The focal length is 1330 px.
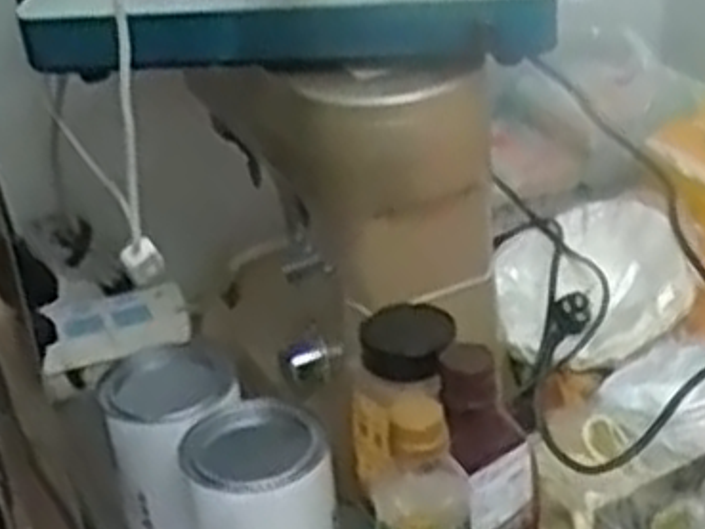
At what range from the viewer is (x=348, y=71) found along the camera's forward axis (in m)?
0.88

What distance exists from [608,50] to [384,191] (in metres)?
0.50

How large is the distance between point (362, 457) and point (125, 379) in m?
0.20

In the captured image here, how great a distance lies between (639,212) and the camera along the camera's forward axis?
1.09m

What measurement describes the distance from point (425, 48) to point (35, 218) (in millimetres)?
491

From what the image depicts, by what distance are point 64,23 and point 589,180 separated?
0.55 m

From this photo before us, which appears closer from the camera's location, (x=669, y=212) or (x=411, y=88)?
(x=411, y=88)

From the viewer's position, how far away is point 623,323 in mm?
1017

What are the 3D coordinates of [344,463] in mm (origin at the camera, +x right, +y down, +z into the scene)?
(-5, 137, 918)

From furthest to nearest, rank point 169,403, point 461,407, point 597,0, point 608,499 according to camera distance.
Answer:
point 597,0 > point 169,403 > point 608,499 > point 461,407

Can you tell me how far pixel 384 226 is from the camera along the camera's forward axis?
2.989ft

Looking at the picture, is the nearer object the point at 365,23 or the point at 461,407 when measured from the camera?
the point at 461,407

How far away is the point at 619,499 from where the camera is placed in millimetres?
866

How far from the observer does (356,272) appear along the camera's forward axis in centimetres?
92.8

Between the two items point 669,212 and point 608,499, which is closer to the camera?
point 608,499

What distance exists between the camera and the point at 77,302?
1.24m

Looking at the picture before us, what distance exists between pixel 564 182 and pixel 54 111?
0.47 meters

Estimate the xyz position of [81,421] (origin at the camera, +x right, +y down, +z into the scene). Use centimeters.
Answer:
(-23.3, 13.6, 117.0)

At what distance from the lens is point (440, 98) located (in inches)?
35.04

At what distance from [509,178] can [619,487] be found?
409mm

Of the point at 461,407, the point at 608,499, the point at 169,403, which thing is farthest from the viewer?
the point at 169,403

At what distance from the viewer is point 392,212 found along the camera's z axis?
90.8 centimetres

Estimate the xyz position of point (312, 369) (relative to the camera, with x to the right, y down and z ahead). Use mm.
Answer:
(-31, 82, 1038)
